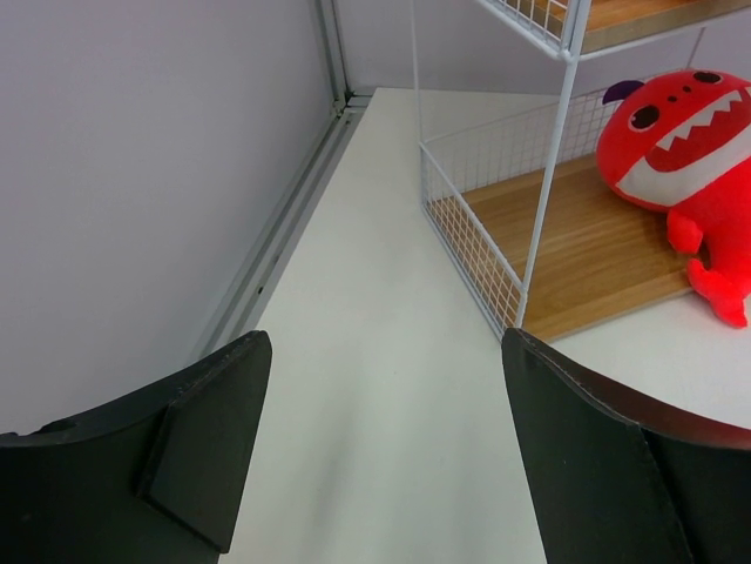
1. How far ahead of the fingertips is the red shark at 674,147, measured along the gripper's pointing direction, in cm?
24.4
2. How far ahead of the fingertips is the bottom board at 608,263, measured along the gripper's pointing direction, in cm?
19.3
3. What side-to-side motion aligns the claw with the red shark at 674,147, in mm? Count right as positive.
236
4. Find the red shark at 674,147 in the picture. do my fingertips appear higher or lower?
lower
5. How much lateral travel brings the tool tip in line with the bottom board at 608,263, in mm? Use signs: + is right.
198
